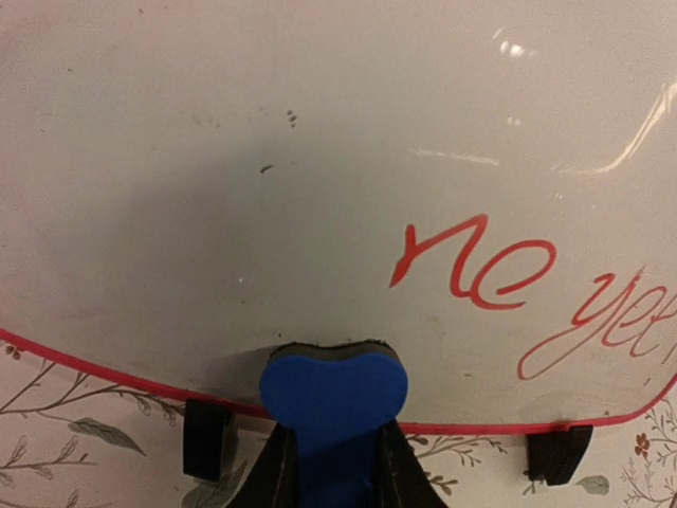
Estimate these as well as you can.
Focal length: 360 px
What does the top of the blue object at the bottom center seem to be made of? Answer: Foam or soft plastic
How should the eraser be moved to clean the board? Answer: Keep it flat and wipe gently
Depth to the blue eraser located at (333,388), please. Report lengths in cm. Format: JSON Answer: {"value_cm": 8.3}
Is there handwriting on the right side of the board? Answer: Yes, there is
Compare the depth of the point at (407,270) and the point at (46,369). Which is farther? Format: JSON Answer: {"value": "point at (46,369)"}
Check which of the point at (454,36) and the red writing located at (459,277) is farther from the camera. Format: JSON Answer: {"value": "red writing located at (459,277)"}
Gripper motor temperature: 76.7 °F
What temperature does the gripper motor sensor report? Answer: The gripper motor sensor reports 76.7 °F.
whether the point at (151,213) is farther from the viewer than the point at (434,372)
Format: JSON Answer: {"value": false}
